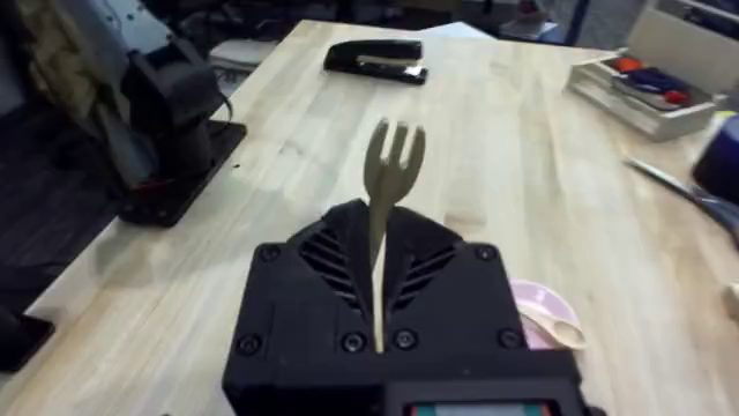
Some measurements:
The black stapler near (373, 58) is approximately 5.7 centimeters in width.
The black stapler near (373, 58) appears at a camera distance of 70.3 centimeters.
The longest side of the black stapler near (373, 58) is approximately 15.1 centimeters.
